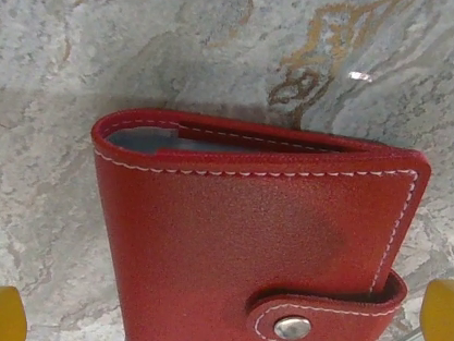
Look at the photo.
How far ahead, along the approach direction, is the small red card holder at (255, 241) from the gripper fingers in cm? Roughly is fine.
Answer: about 1 centimeter
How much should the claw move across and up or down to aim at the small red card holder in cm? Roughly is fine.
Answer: right by 1 centimeter, up by 1 centimeter
